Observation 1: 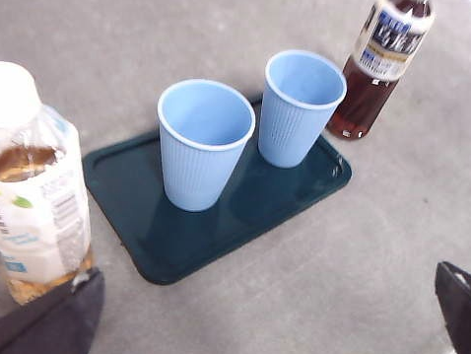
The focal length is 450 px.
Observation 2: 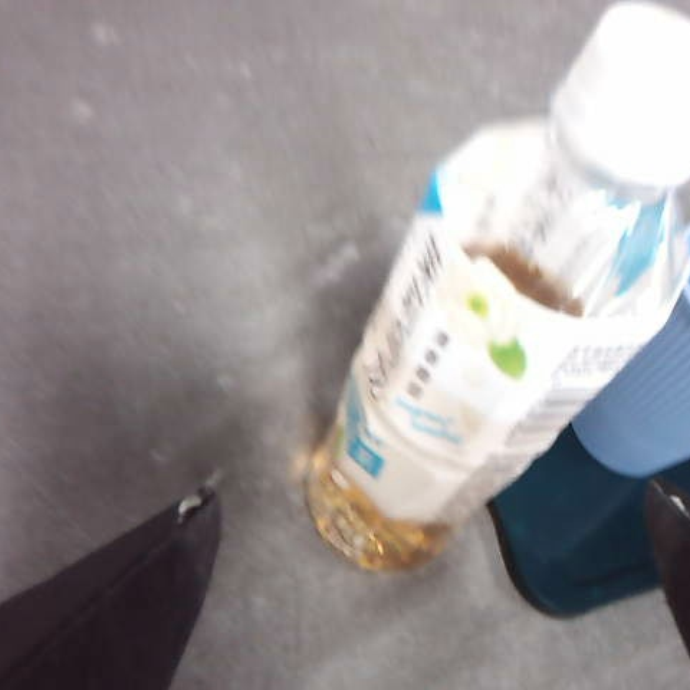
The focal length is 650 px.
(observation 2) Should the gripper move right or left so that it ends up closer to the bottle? right
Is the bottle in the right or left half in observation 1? left
